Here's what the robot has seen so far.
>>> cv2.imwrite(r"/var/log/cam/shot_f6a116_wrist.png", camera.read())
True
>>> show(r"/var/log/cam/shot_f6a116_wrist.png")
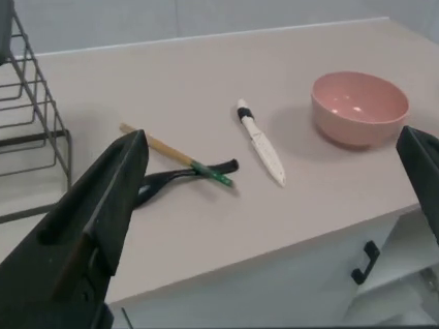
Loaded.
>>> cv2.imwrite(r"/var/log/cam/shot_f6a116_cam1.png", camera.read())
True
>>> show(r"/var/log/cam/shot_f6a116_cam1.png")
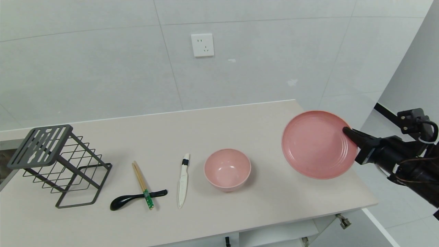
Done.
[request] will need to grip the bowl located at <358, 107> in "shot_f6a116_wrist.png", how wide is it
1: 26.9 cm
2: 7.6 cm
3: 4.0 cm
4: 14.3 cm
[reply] 4: 14.3 cm
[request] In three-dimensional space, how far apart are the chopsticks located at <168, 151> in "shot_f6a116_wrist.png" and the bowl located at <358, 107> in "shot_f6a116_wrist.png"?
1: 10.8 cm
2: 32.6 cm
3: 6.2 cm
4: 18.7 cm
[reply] 2: 32.6 cm
